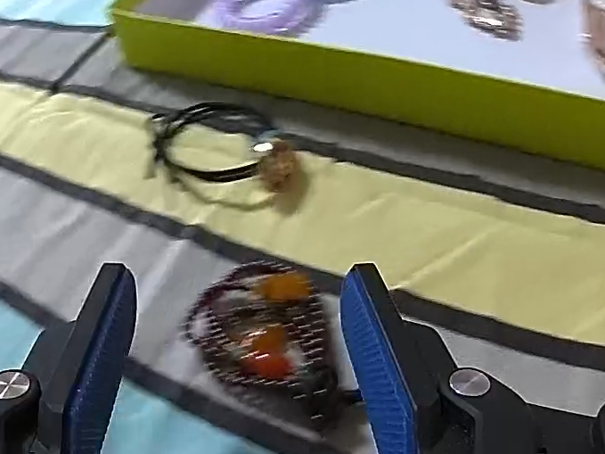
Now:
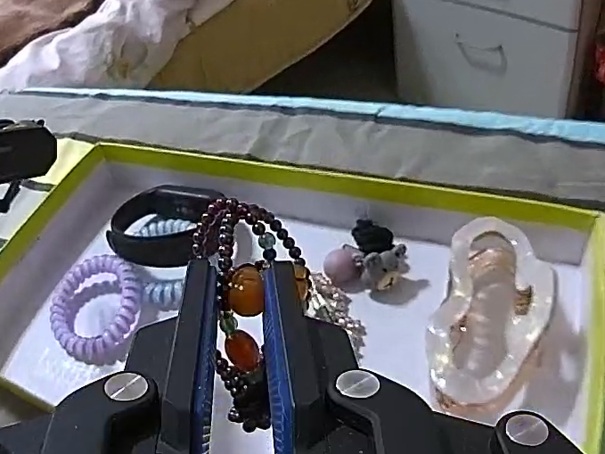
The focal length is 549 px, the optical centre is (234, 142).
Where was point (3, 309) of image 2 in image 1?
[163, 13]
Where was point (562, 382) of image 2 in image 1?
out of view
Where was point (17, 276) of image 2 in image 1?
out of view
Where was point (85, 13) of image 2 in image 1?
out of view
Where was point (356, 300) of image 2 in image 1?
out of view
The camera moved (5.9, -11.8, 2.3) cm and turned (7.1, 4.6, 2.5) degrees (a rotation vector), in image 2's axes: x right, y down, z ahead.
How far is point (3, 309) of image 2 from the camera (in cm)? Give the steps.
Match in image 1: (163, 13)
Lens distortion: too large to triangulate
Estimated depth: about 25.9 cm
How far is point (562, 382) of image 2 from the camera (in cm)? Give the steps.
Match in image 1: out of view, so can't triangulate
Estimated depth: about 18.1 cm
